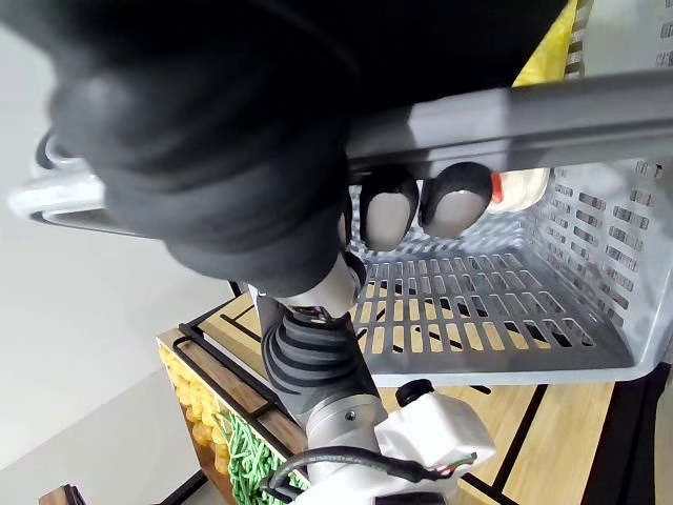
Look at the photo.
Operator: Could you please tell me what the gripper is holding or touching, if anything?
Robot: The robot hand's fingers are curled around the rim of a grey plastic basket.
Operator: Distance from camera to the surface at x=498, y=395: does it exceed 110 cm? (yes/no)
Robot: no
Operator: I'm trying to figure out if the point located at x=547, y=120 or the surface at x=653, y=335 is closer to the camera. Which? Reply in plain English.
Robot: The point located at x=547, y=120 is nearer the lens.
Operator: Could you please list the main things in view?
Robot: Robot hand and arm, plastic basket, slatted wooden surface, yellow and green items
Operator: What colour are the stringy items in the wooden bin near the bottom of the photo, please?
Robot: Green
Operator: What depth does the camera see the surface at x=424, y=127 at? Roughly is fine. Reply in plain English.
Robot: I'd estimate 7 cm.
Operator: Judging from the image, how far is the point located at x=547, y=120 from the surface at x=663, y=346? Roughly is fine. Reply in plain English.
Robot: Roughly 26 cm in a straight line.
